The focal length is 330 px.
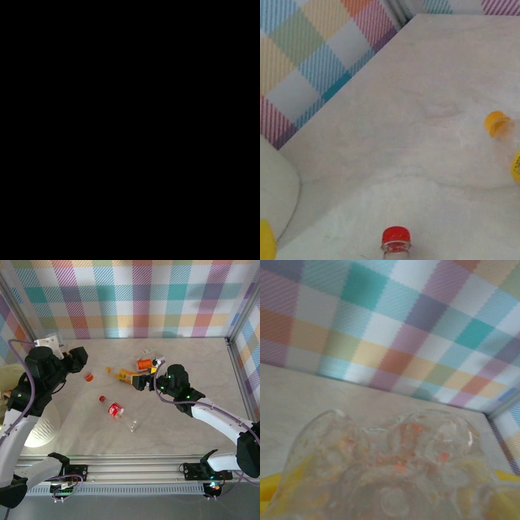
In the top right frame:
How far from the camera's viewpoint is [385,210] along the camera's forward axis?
16.98 inches

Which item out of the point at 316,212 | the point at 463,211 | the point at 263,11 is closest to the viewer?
the point at 463,211

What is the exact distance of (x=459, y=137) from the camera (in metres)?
0.447

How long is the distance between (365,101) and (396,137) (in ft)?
0.473

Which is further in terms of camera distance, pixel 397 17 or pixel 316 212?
pixel 397 17

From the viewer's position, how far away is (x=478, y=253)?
330 mm

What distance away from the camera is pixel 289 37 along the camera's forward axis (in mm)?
692

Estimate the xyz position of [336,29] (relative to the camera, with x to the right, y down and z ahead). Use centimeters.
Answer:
(-12.0, -22.7, 74.7)

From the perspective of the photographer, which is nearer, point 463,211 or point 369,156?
point 463,211

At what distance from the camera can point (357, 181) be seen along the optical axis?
494mm

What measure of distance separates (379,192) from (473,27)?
37.2 centimetres

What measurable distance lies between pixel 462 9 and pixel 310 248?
53.1 cm

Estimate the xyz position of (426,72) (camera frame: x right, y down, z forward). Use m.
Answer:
(0.067, -0.107, 0.594)

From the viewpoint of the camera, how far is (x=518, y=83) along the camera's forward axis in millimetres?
455

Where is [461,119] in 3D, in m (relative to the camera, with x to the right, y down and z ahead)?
(0.104, -0.015, 0.468)

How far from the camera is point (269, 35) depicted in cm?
66.8

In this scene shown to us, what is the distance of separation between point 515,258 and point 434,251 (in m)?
0.088

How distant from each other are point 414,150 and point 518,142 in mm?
176

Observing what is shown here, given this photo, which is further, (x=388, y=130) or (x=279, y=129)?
(x=279, y=129)

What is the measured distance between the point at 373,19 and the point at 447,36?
236mm

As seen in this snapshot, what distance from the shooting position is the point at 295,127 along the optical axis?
2.467 feet

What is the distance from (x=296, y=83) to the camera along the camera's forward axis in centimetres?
72.7

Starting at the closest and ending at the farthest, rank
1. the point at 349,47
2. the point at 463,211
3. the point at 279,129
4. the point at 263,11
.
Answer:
the point at 463,211 → the point at 263,11 → the point at 279,129 → the point at 349,47
